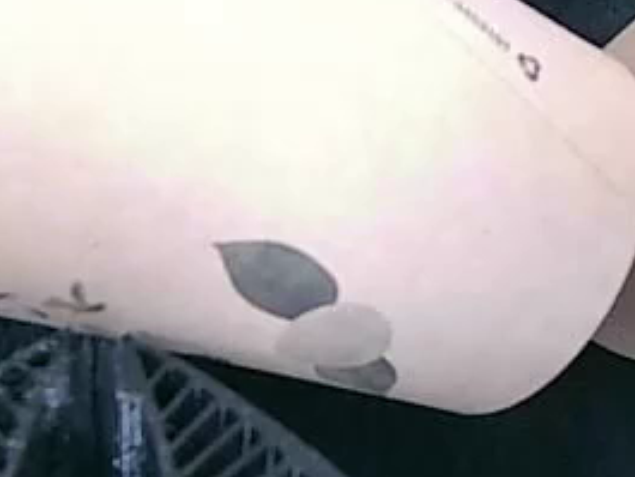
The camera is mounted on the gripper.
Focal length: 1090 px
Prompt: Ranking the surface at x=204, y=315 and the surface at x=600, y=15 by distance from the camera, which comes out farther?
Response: The surface at x=600, y=15

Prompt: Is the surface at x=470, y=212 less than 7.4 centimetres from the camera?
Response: No

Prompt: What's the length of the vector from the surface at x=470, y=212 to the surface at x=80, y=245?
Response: About 4.3 centimetres

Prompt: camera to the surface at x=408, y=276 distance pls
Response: About 12.4 centimetres

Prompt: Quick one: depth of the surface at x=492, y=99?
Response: About 12.4 centimetres

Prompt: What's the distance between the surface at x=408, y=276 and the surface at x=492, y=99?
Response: About 2.2 centimetres

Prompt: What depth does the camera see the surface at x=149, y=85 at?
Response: About 10.6 centimetres

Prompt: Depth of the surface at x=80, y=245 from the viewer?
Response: About 11.2 centimetres

